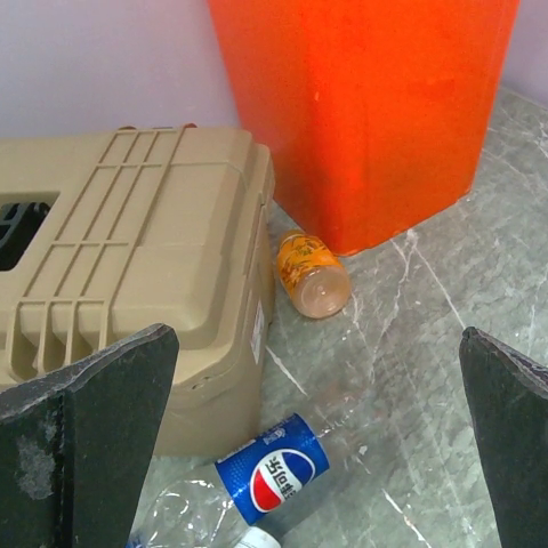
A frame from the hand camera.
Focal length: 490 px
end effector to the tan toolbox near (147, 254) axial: 12.4 cm
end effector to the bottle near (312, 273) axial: 23.0 cm
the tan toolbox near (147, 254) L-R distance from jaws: left 11.4 cm
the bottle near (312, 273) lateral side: left
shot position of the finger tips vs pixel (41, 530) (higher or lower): higher
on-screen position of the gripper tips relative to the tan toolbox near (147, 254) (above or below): below
